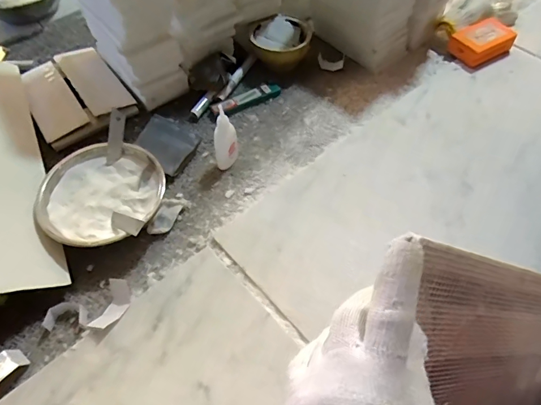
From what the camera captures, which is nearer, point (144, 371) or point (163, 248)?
point (144, 371)

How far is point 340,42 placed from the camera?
69.7 centimetres

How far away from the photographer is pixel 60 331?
44.9 centimetres

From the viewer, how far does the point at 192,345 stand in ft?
1.40

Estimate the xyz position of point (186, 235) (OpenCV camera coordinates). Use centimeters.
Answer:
(-10.4, 4.1, 51.4)

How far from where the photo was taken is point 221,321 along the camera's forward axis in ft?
1.45

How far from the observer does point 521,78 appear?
25.44 inches

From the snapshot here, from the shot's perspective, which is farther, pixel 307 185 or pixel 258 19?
pixel 258 19

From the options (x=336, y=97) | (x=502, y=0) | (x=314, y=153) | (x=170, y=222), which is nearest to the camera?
(x=170, y=222)

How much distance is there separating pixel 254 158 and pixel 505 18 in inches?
20.11

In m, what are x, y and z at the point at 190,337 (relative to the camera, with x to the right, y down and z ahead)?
(-0.083, 0.140, 0.431)

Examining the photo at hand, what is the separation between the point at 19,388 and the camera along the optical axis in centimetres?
40.9

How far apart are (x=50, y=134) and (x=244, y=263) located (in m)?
0.34

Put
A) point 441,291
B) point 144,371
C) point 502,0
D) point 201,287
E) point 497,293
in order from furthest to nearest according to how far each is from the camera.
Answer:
point 502,0 → point 201,287 → point 144,371 → point 497,293 → point 441,291

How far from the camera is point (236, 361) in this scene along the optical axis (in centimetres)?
42.0

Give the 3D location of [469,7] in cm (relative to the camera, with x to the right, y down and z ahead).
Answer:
(32.6, -31.9, 68.1)

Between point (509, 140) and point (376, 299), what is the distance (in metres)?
0.47

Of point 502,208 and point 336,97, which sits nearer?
point 502,208

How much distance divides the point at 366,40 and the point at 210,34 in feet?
0.79

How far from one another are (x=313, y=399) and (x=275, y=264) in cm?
26.2

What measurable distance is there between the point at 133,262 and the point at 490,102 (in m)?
0.55

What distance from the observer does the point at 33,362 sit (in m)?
0.43

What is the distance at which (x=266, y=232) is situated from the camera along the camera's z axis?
51.4 cm
